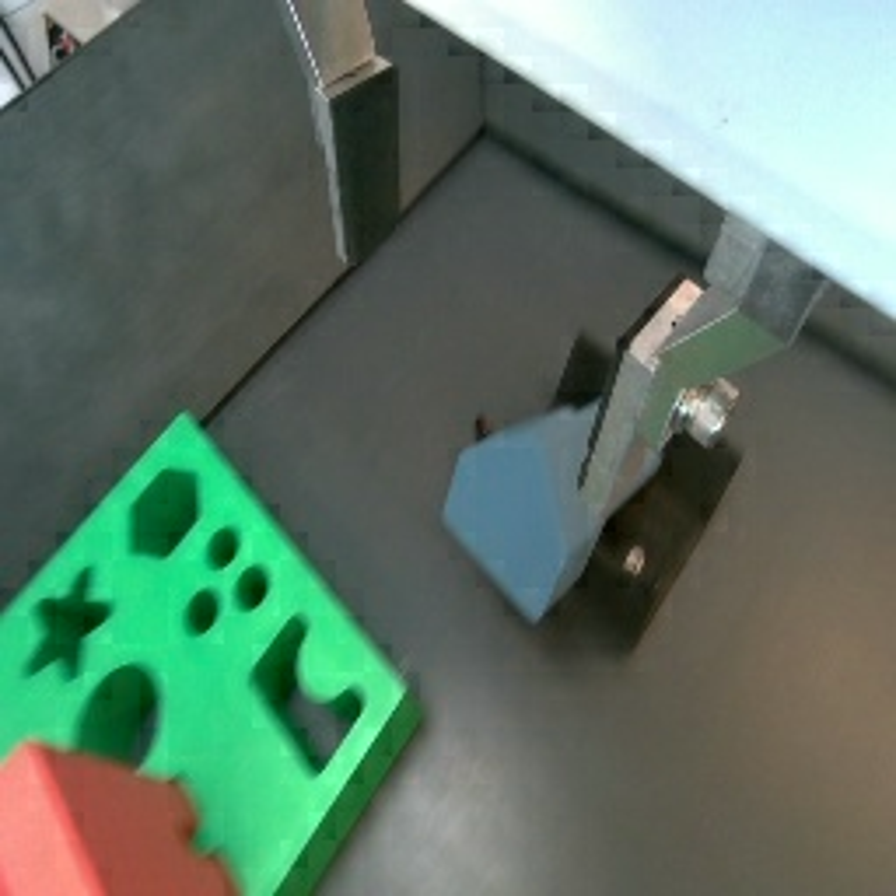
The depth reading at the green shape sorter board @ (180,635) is 32.4 cm.
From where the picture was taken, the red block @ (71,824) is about 19.3 cm away.
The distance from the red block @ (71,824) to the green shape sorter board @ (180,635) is 13.4 cm.
